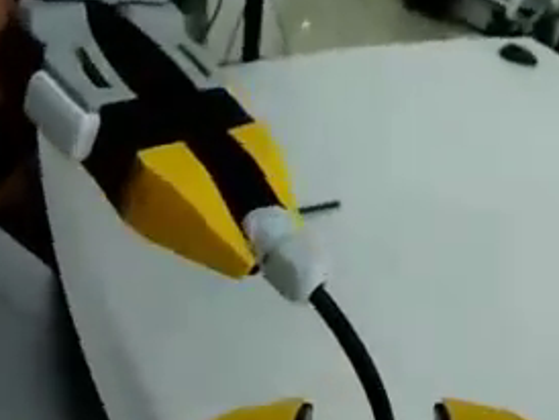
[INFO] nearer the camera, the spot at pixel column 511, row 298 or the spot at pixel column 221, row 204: spot at pixel column 221, row 204
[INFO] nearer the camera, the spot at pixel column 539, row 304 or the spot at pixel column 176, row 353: spot at pixel column 176, row 353
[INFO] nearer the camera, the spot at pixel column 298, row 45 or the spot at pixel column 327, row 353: spot at pixel column 327, row 353
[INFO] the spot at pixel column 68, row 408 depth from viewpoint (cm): 27.2
